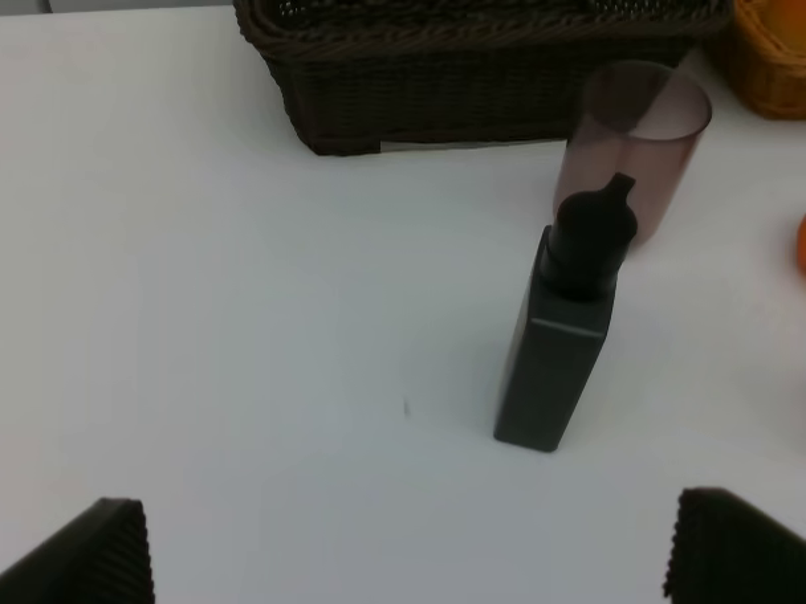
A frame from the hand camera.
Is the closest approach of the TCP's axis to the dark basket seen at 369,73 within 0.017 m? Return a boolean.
false
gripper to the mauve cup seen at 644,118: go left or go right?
right
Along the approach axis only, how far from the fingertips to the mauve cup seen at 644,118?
37.0 cm
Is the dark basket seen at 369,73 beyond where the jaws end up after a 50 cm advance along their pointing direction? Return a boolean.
false
